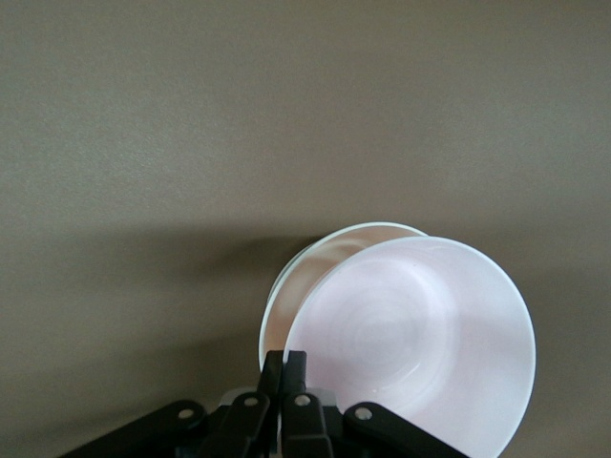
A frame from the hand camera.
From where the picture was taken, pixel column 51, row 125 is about 7 in away.
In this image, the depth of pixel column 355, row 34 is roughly 8 in.
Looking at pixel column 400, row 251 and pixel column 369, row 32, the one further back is pixel column 369, row 32.
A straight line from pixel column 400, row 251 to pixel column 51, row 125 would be 7 in long.
